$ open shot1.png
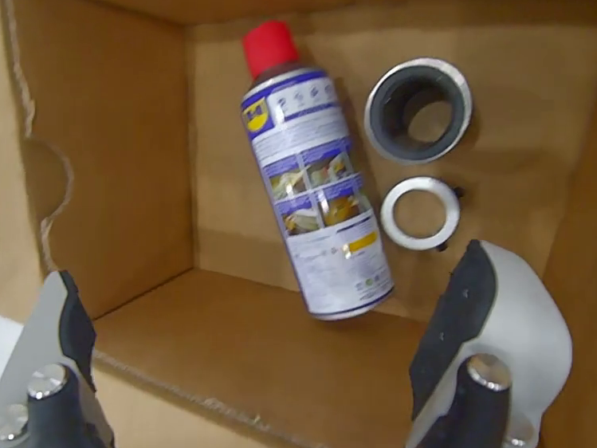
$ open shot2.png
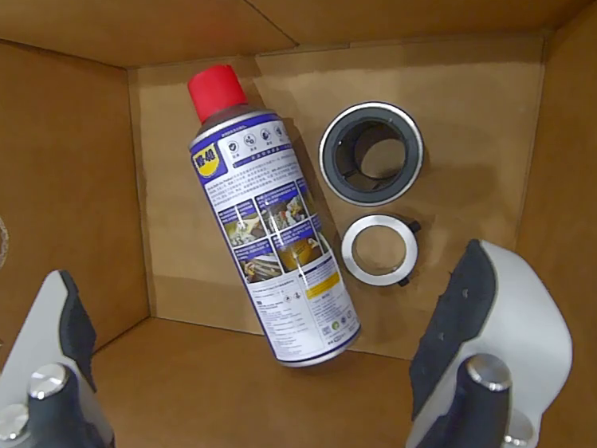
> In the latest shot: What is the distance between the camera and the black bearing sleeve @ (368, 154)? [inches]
The distance between the lens and the black bearing sleeve @ (368, 154) is 10 inches.
